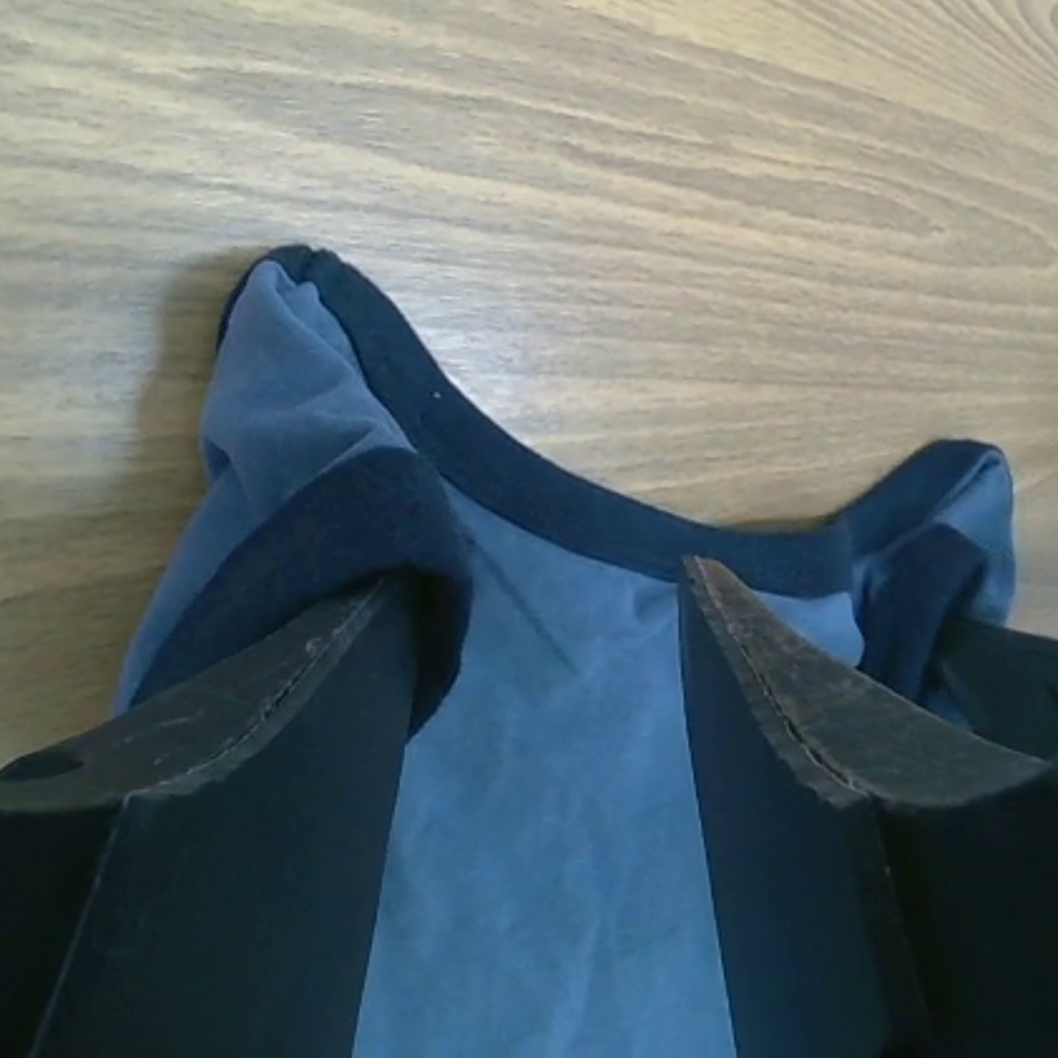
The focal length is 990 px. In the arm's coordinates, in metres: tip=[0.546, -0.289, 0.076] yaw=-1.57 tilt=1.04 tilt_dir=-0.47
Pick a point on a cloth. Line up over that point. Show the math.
Cloth: pixel (544, 926)
Where the gripper would land: (399, 551)
Error right in the image ≈ 0.032 m
Error up in the image ≈ -0.082 m
Image right, in the arm's axes = (cos(yaw), sin(yaw)) = (cos(-1.57), sin(-1.57)) = (0.001, -1.000)
Image up, in the arm's axes = (-sin(yaw), cos(yaw)) = (1.000, 0.001)
Move = error right · image right + error up · image up = 0.032 · (0.001, -1.000) + (-0.082) · (1.000, 0.001) = (-0.082, -0.032) m
Goal = tip + move = (0.546, -0.289) + (-0.082, -0.032) = (0.464, -0.321) m
Length of the move = √((-0.082)² + (-0.032)²) = 0.088 m
Lined up before the move (within 0.02 m)? 0.088 ≥ 0.02, so no
